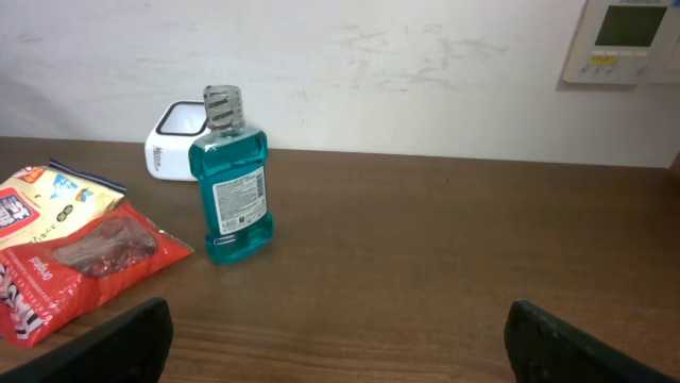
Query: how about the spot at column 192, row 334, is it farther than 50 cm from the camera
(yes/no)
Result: no
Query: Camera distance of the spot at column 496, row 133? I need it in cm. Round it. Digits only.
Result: 60
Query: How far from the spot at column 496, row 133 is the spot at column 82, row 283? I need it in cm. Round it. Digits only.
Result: 61
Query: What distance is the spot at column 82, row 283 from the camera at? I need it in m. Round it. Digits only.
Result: 0.29
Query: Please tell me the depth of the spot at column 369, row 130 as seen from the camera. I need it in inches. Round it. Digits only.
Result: 24
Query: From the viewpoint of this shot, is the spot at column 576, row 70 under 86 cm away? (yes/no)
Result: yes
